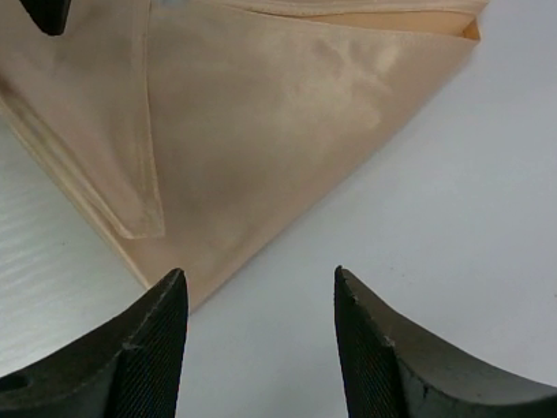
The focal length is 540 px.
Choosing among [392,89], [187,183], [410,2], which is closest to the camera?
[187,183]

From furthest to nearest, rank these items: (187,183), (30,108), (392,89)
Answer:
(392,89) > (187,183) > (30,108)

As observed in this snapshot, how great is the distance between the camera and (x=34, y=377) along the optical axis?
82mm

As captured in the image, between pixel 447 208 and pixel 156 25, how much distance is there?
182 millimetres

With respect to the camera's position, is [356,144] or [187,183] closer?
[187,183]

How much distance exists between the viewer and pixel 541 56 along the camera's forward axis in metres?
0.330

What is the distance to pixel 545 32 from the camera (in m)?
0.333

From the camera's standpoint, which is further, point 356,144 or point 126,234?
point 356,144

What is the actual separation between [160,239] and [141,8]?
4.42 inches

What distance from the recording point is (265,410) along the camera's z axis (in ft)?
0.843

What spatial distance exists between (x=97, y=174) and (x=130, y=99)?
0.040 metres

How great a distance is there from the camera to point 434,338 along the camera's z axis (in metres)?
0.102

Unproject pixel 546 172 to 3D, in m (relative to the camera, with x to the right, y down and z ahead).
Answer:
(0.161, -0.022, 0.323)

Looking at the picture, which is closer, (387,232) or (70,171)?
(70,171)

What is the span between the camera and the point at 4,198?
0.231m

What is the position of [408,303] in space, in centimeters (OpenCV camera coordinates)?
(7.0, 5.1, 28.6)

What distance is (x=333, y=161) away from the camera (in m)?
0.274

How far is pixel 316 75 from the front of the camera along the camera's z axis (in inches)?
10.72

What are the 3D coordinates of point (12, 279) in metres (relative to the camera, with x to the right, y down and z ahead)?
(-0.116, 0.031, 0.230)

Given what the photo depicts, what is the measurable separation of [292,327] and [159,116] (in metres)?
0.122

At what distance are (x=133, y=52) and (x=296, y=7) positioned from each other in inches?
3.49

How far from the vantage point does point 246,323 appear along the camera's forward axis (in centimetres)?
25.9

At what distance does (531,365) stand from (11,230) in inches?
11.21
